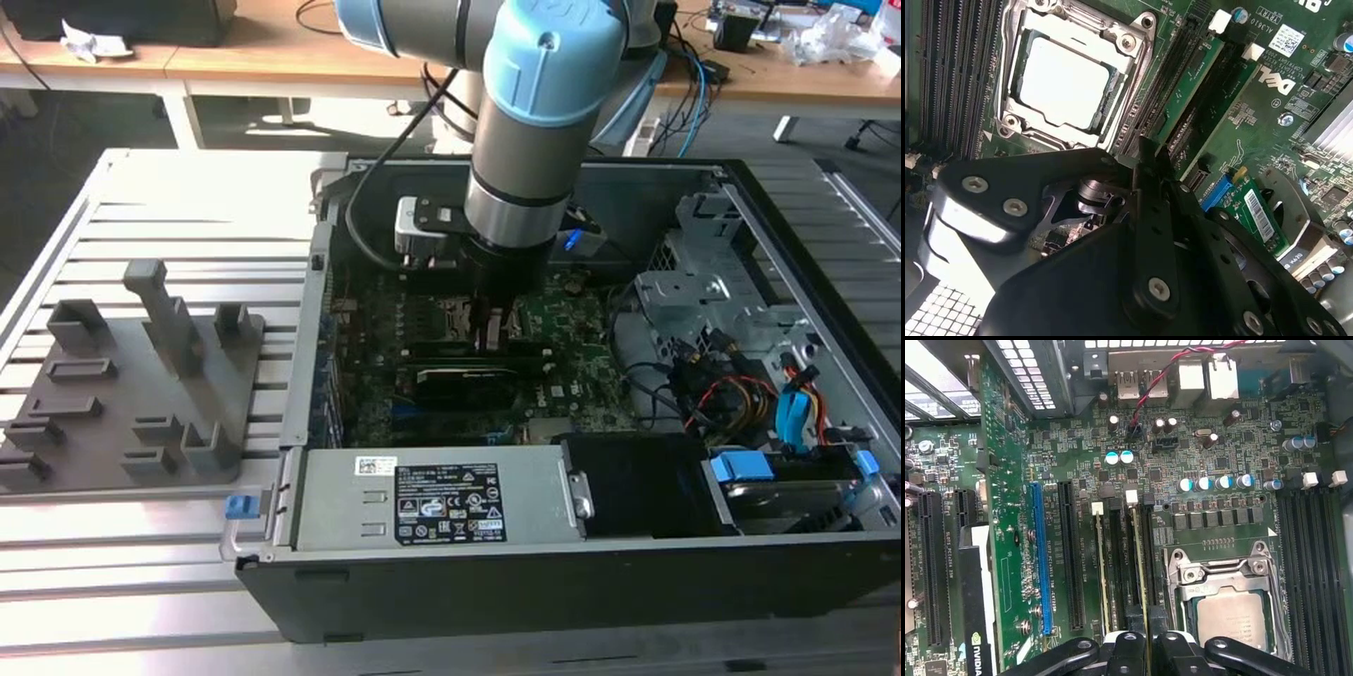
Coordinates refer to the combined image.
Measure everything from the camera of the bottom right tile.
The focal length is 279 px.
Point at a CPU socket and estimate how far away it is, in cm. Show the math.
Location: (1230, 613)
Endpoints: (1170, 609), (1280, 599)
Size in the image = √((1280 - 1170)² + (609 - 599)²) = 110 px
Actual size ≈ 7.4 cm
Depth = focal length × actual size / size in the image = 279 × 7.4 / 110 = 18.8 cm
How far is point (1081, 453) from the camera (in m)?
0.179
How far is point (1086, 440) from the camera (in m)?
0.179
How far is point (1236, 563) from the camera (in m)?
0.179
